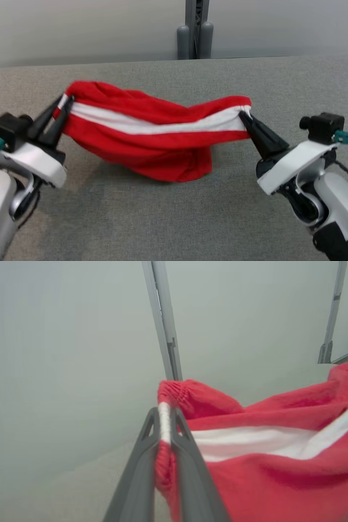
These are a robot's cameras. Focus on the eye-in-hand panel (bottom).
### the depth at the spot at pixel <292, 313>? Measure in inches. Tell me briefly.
Maybe 34.4in.

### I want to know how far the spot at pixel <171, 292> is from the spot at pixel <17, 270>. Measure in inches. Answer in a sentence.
The distance is about 16.4in.

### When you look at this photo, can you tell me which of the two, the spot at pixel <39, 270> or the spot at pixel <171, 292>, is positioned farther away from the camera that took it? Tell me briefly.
Looks like the spot at pixel <171, 292>.

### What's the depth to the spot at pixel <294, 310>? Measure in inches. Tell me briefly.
Roughly 34.5in from the viewpoint.

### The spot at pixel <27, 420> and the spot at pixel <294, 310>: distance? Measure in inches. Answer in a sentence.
I'd say 46.5in.

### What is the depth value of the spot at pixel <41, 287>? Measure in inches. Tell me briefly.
Depth: 16.9in.

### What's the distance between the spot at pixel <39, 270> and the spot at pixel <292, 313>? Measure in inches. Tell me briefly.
Somewhere around 40.0in.

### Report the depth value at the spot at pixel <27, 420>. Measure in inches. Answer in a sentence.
The camera is 20.3in from the spot at pixel <27, 420>.

